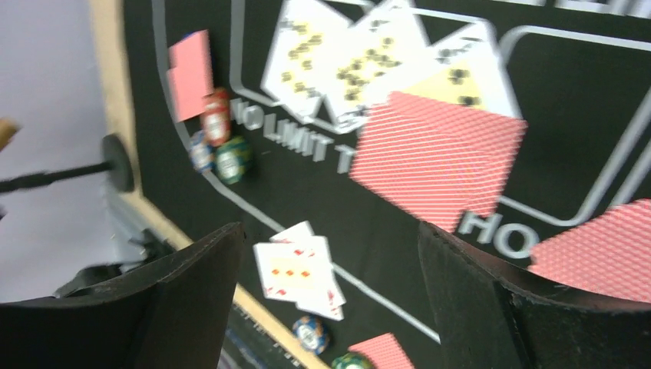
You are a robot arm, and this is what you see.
Input: To push the red-backed card @ (414,165) toward the playing card @ (312,23), which side of the red-backed card @ (414,165) does my hand go on, left or right, from the camera's view?
Output: right
Input: Which way would you flick the playing card @ (312,23), left or right from the camera's view, to widen its gap to the red-backed card @ (414,165)?
Output: left
